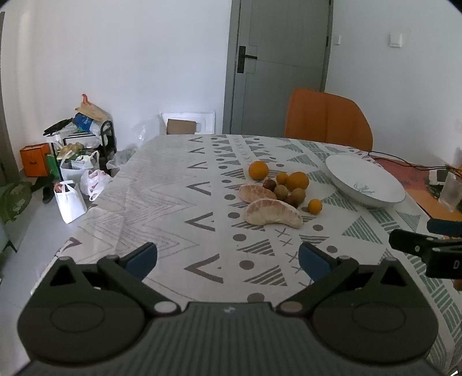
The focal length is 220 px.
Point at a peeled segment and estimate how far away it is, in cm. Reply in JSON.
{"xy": [262, 212], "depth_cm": 30.6}
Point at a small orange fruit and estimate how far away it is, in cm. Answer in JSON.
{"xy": [259, 170], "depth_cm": 39.5}
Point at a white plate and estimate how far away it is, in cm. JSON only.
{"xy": [361, 179], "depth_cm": 43.8}
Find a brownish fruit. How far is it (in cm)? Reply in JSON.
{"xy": [270, 184], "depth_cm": 36.3}
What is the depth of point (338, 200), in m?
0.366
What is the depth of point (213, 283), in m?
0.216
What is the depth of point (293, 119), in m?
0.785
